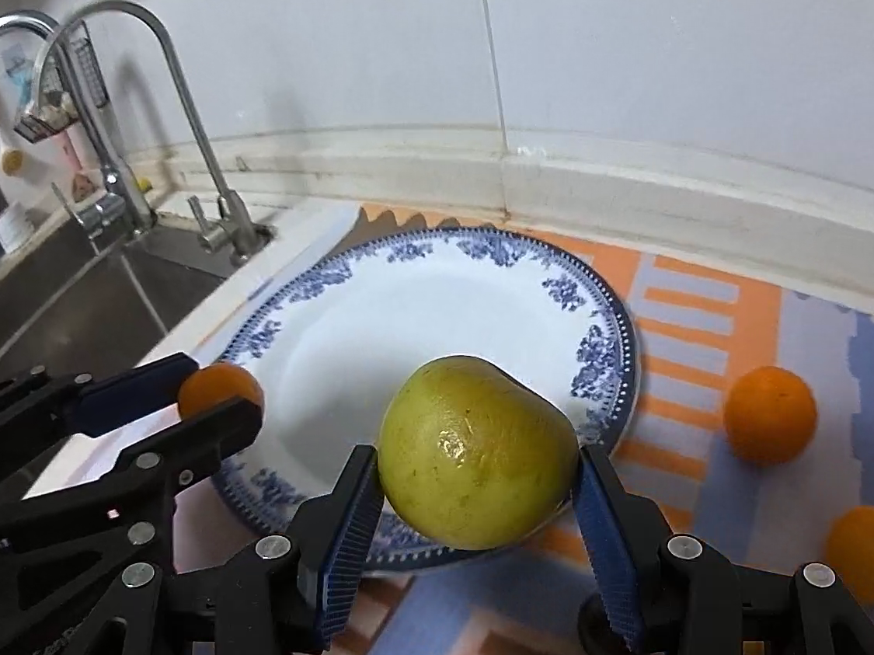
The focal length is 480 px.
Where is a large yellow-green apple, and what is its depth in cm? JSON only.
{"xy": [476, 456], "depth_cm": 9.6}
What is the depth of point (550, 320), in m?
0.239
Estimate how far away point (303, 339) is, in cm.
25.9
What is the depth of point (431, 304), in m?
0.265
